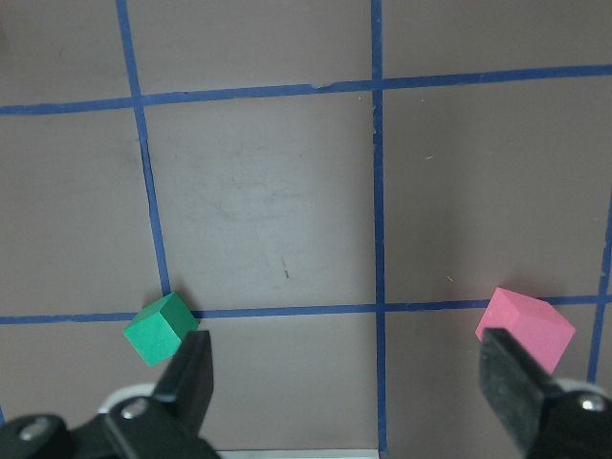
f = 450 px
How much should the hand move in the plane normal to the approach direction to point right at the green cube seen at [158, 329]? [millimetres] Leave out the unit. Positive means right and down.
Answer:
[-176, 124]
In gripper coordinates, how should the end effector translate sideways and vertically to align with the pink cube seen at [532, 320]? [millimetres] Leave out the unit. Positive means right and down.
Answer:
[192, 104]
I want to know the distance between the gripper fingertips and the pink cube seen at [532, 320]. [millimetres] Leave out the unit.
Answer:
337
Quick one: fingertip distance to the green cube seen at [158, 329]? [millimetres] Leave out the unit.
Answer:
348
